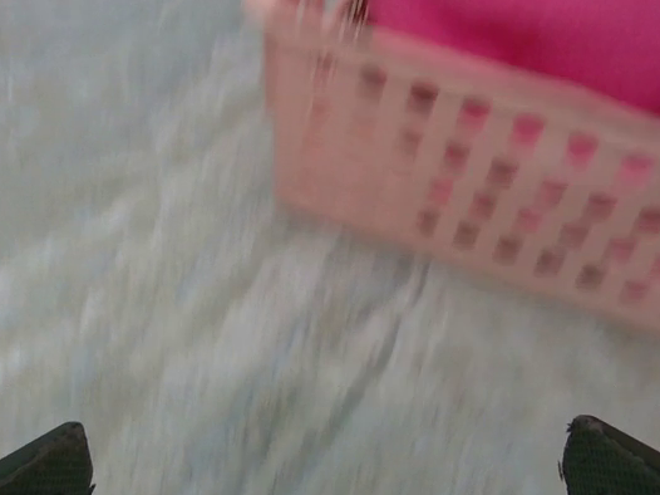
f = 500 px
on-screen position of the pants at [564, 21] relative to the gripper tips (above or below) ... Above.
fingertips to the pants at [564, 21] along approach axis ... 14.9 cm.
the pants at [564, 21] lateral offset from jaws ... Right by 9.6 cm.
